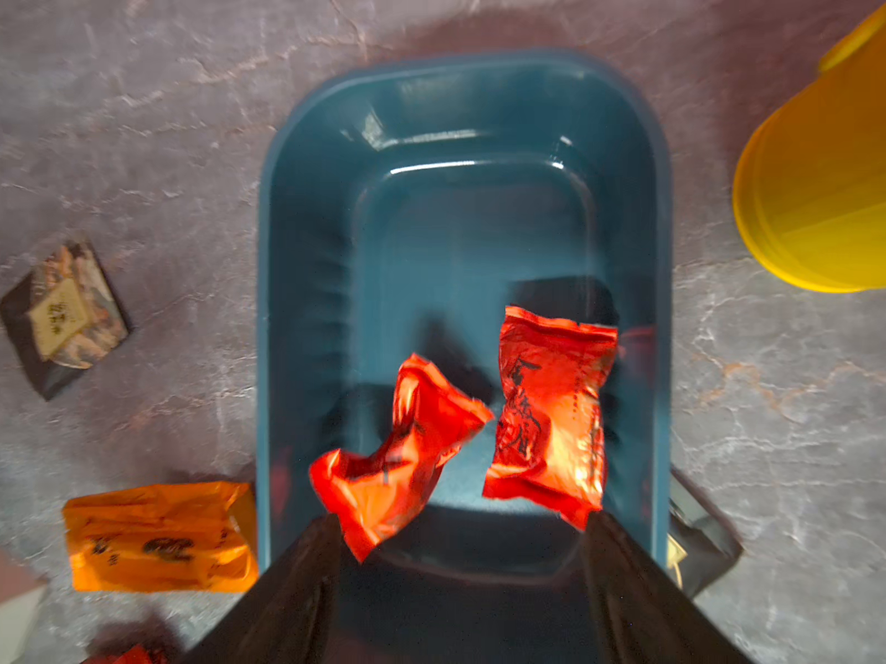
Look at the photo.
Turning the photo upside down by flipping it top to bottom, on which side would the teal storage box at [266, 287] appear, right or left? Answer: left
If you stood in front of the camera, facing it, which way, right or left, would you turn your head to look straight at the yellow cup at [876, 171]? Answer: left
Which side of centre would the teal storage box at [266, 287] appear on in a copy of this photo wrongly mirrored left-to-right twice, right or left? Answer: left
